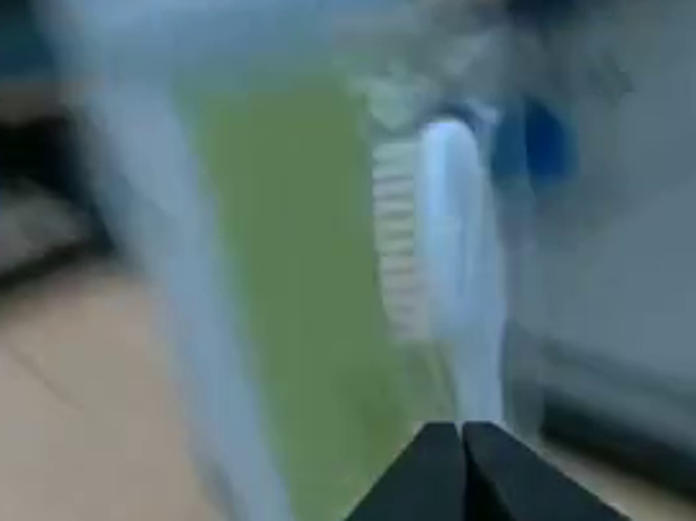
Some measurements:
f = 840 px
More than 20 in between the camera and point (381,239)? no
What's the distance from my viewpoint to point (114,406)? 46.9 cm
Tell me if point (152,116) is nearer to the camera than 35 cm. yes
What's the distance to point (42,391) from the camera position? 50.5 cm
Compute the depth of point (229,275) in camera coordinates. 24.3 cm
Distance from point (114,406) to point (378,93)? 30.1 cm
